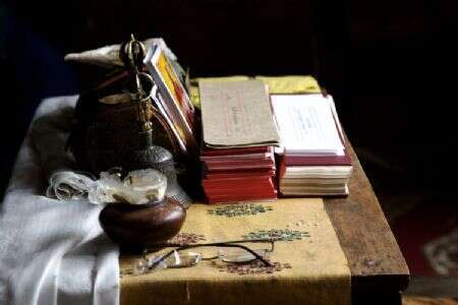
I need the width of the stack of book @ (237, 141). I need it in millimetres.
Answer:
Maybe 94 millimetres.
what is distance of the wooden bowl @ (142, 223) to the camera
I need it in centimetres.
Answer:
It's 127.5 centimetres away.
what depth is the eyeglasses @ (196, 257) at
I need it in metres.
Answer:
Looks like 1.303 metres.
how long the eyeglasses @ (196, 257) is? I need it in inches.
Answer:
Probably 5.9 inches.
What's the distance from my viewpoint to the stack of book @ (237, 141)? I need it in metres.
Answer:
I'd say 1.452 metres.
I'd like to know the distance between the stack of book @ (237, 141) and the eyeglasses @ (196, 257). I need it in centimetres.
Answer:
20.1 centimetres
